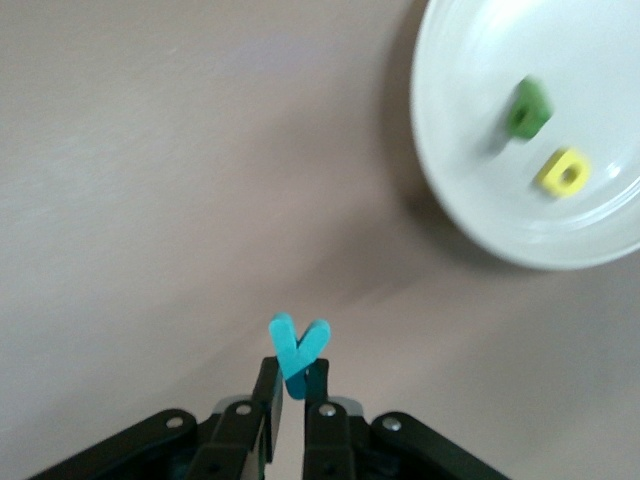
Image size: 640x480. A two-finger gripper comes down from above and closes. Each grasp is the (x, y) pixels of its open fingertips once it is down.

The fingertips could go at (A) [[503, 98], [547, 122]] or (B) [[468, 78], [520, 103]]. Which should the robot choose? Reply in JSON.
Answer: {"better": "A", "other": "finger_hits_object"}

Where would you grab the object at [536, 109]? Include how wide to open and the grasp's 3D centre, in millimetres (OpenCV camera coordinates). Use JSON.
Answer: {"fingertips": [[479, 131], [573, 97]], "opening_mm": 58, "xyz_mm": [113, -71, 213]}

